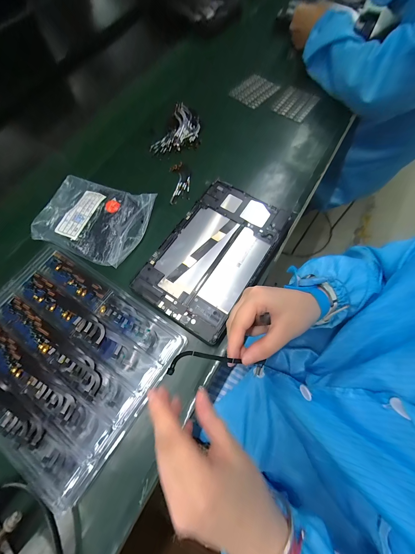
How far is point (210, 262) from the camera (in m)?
0.328
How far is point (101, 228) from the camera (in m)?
0.357
